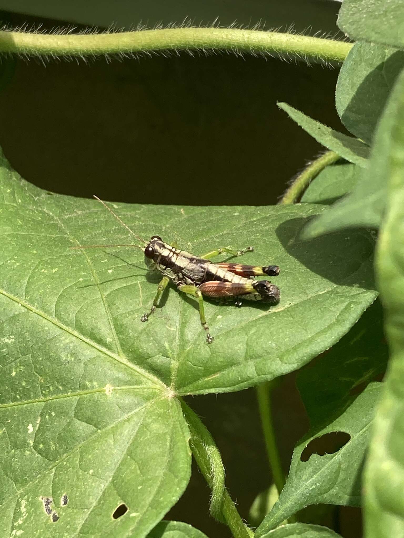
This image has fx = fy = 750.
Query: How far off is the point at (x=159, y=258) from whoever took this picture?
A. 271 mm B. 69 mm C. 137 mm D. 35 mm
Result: C
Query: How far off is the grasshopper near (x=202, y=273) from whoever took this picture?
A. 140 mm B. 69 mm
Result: A
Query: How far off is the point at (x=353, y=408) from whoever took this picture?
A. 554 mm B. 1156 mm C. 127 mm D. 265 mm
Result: C
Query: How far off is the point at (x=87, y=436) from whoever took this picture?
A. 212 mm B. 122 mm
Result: B
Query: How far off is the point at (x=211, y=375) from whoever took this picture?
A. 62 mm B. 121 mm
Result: B
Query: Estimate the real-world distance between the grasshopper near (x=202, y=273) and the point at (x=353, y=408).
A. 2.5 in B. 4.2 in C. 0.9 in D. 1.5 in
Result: D
